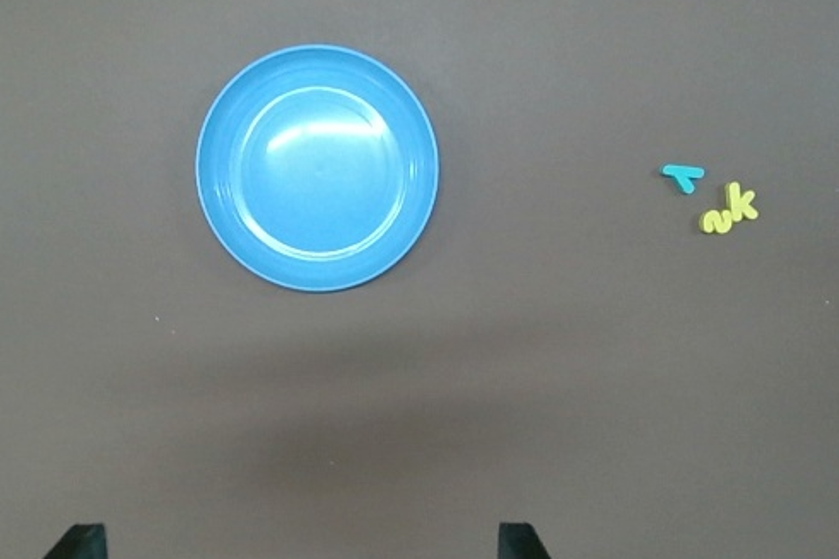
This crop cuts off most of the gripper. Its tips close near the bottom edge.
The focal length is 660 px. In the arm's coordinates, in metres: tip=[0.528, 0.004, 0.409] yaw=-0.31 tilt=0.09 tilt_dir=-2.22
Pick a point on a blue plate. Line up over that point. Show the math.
Blue plate: pixel (316, 168)
Spot straight below the gripper: (349, 280)
Error right in the picture ≈ -0.026 m
Error up in the picture ≈ 0.094 m
Picture right, in the arm's axes = (cos(yaw), sin(yaw)) = (cos(-0.31), sin(-0.31)) = (0.952, -0.305)
Picture up, in the arm's axes = (-sin(yaw), cos(yaw)) = (0.305, 0.952)
Move = error right × picture right + error up × picture up = -0.026 × (0.952, -0.305) + 0.094 × (0.305, 0.952) = (0.004, 0.097) m
Goal = tip + move = (0.528, 0.004) + (0.004, 0.097) = (0.532, 0.101) m
Length of the move = √(0.004² + 0.097²) = 0.097 m
Already lined up (within 0.02 m)? 0.097 ≥ 0.02, so no
